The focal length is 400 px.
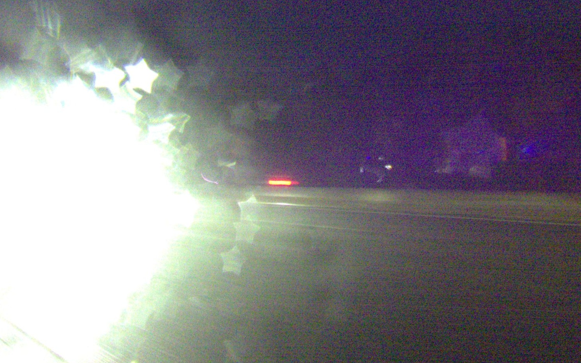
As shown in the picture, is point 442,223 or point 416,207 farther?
point 416,207

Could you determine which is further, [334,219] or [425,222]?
[334,219]

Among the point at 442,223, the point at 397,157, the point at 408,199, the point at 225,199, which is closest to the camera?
the point at 442,223

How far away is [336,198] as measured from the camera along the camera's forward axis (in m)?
16.1

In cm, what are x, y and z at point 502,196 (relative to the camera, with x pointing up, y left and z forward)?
(-42, -640, 1265)

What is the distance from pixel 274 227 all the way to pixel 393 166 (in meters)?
55.0

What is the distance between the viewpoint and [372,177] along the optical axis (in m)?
64.6

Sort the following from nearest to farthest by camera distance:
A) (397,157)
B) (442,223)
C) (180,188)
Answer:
(442,223), (180,188), (397,157)

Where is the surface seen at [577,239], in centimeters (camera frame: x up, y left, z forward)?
(-112, -575, 857)

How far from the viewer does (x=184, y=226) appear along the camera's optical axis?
441 inches

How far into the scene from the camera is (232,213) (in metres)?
14.9

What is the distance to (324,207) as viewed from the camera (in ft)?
53.2

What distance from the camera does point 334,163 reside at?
66.3 m

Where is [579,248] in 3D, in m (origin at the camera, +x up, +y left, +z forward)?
(-1.16, -5.15, 7.62)

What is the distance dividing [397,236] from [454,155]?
42603 mm

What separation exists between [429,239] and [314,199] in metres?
8.19

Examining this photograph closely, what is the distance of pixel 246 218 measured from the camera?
12854 mm

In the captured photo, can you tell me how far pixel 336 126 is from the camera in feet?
212

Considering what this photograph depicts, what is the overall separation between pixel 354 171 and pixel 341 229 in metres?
53.7

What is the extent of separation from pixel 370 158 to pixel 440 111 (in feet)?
52.8

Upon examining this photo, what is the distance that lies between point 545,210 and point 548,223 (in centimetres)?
106

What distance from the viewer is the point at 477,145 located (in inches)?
1966
